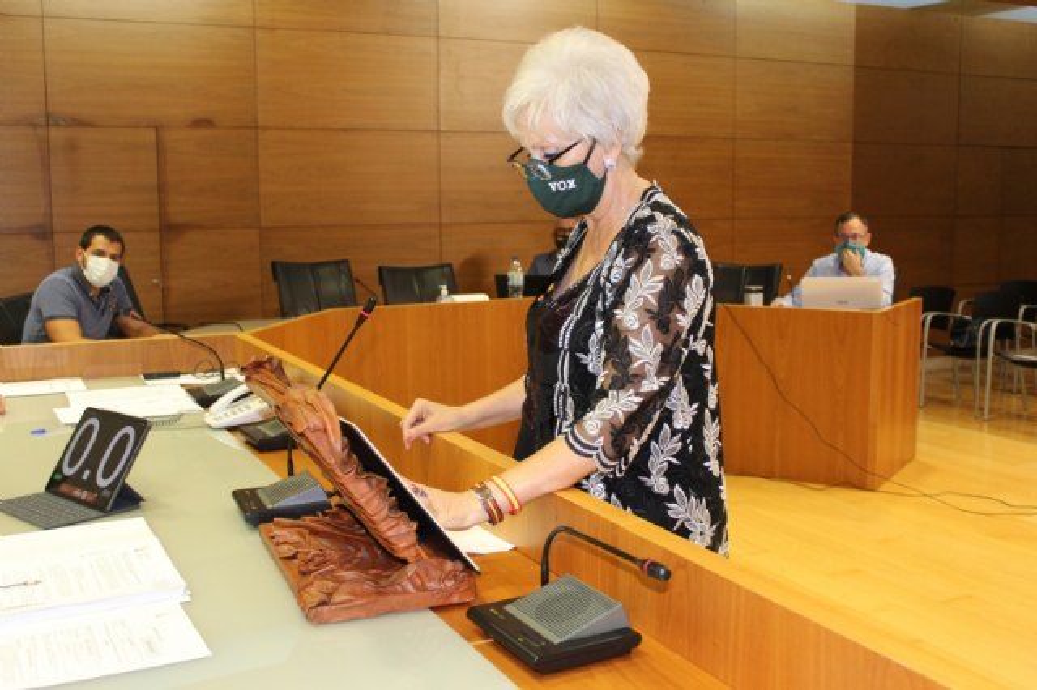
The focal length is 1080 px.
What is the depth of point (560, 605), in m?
1.288
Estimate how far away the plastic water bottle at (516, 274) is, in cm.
650.0
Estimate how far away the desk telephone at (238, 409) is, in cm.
268.9
